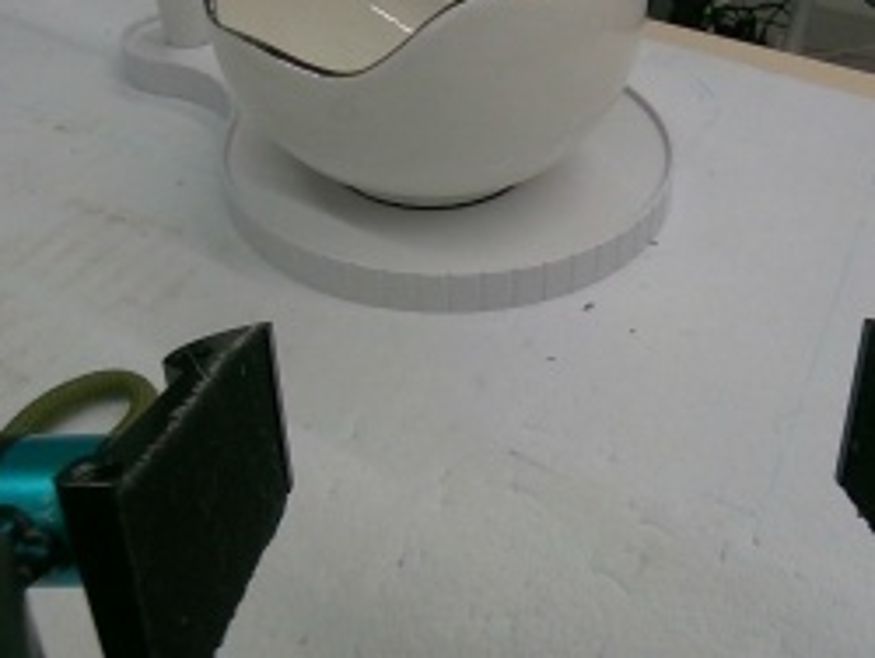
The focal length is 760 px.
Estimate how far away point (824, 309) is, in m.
0.247
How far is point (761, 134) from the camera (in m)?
0.323
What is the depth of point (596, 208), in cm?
26.0
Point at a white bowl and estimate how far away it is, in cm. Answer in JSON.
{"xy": [428, 92], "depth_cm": 19.5}
